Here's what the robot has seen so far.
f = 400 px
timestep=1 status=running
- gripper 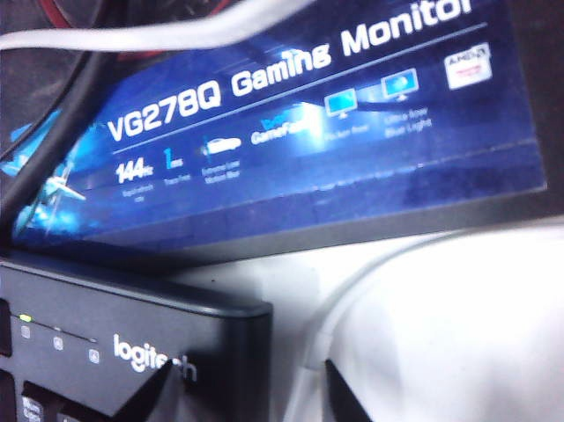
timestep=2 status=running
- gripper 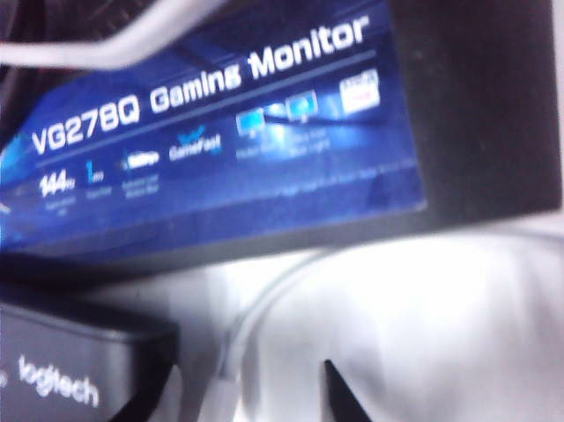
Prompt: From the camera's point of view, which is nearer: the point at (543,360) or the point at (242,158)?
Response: point at (543,360)

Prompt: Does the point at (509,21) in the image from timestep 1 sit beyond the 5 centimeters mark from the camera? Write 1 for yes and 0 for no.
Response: 1

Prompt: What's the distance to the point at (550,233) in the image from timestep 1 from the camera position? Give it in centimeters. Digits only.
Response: 8.8

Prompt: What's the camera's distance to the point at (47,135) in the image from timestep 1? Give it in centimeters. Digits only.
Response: 14.1

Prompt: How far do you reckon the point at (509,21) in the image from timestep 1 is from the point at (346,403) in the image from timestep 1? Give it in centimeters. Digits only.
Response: 8.6

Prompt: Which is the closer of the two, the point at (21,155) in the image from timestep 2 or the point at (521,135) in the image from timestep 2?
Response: point at (521,135) in the image from timestep 2

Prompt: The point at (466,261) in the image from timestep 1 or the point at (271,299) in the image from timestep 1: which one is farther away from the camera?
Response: point at (271,299) in the image from timestep 1

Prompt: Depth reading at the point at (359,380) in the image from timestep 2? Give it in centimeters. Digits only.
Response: 10.4

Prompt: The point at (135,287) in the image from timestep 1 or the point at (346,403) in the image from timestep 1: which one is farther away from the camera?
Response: point at (135,287) in the image from timestep 1

